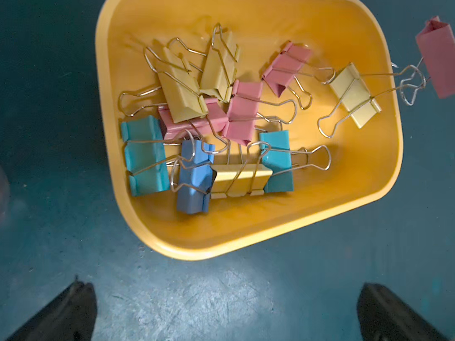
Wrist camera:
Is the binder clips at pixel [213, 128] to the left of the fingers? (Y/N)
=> Y.
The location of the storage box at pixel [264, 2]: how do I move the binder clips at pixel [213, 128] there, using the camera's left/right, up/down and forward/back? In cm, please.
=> right 3.9, then up 9.1, then forward 1.0
